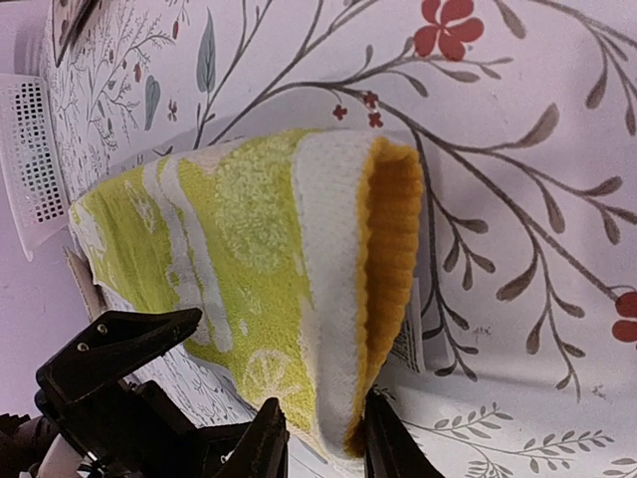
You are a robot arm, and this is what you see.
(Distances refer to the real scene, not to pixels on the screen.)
The straight-line distance between the spot at <138, 280> and the spot at <416, 304> is 8.9 inches.
The straight-line distance between the spot at <564, 416> and the spot at <350, 91> is 4.0 inches.
The straight-line distance between the spot at <340, 304> and the spot at <513, 458> is 3.0 inches.
From the viewpoint of this photo, the spot at <442, 437> is 3.8 inches away.
Looking through the camera, the spot at <513, 458> is about 3.1 inches away.
Ranking the spot at <564, 416> and the spot at <138, 280> by depth, the farther comes out as the spot at <138, 280>.
As far as I can tell, the spot at <416, 304> is 3.4 inches from the camera.
The distance between the lens and the spot at <340, 304> is 3.0 inches.
